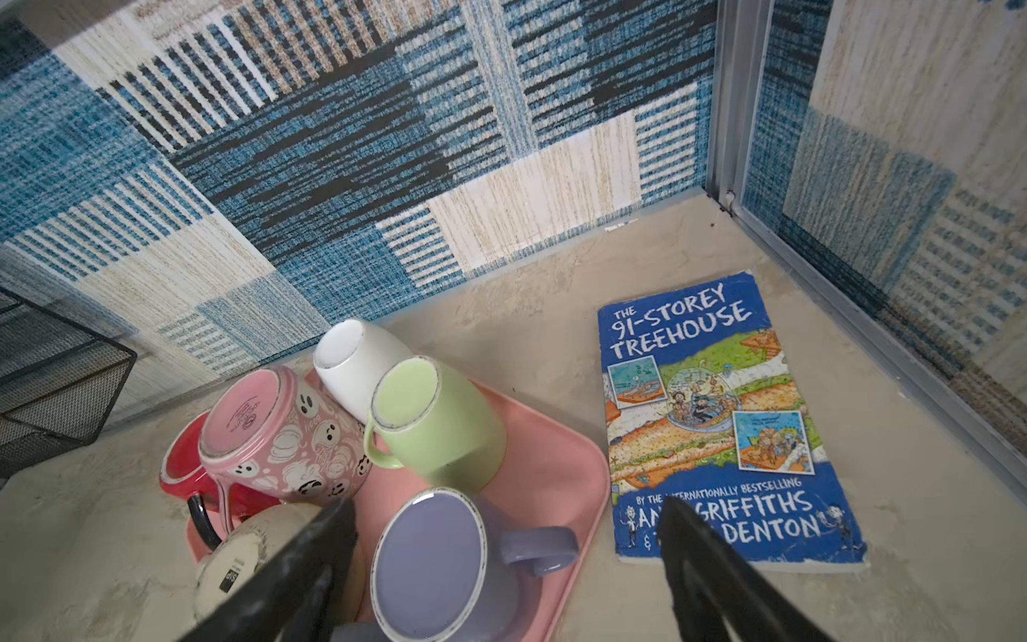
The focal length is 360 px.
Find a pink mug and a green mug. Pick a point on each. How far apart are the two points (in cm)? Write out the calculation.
Pink mug: pixel (280, 440), depth: about 27.3 cm
Green mug: pixel (436, 422), depth: about 24.6 cm
Offset in the image plane: about 12.5 cm
Depth offset = 27.3 - 24.6 = 2.7 cm
Total distance = sqrt(offset in the image plane^2 + depth offset^2) = sqrt(12.5^2 + 2.7^2) = 12.8 cm
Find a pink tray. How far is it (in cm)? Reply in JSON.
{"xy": [551, 484], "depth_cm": 29.3}
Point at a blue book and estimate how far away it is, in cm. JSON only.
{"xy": [711, 429], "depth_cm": 25.2}
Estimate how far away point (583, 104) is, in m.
0.39
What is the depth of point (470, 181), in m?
0.43
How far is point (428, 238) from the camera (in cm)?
46.6
